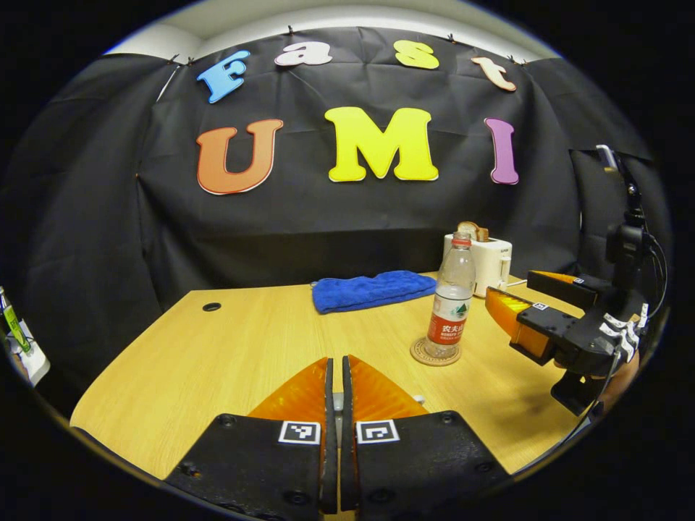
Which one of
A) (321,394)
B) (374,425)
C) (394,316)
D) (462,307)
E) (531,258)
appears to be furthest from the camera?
(531,258)

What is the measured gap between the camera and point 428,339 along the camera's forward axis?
1.096ft

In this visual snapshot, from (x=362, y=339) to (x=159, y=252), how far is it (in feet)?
2.411

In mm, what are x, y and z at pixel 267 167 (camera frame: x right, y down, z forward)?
(-235, -316, 609)

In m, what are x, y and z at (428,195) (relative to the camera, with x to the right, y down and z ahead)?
(0.244, -0.222, 0.644)

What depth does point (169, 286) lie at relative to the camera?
63.6cm

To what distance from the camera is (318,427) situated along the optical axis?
6.3 cm

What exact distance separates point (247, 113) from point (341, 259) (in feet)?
2.136

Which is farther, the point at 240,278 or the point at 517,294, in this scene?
the point at 240,278

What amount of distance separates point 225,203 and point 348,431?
707 mm

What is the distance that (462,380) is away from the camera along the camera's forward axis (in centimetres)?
25.9

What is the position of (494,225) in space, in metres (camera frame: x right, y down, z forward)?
(0.509, -0.140, 0.680)

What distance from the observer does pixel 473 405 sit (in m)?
0.205

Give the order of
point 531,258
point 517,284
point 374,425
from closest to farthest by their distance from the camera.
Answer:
point 374,425 → point 517,284 → point 531,258

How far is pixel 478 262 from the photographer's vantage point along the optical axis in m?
0.510

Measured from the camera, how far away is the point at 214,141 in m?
0.575

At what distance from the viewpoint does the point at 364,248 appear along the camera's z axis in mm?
675

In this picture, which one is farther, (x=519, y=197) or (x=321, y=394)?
(x=519, y=197)

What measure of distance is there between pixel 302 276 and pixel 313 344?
0.333 meters

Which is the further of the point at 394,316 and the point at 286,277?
the point at 286,277

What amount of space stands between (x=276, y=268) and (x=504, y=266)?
635 millimetres

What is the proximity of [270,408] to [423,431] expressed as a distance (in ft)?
0.220

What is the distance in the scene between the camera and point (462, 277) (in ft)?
0.937
